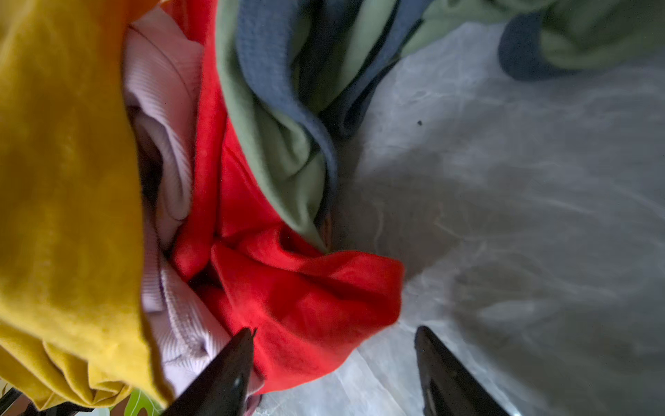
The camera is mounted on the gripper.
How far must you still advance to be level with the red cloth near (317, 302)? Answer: 9 millimeters.
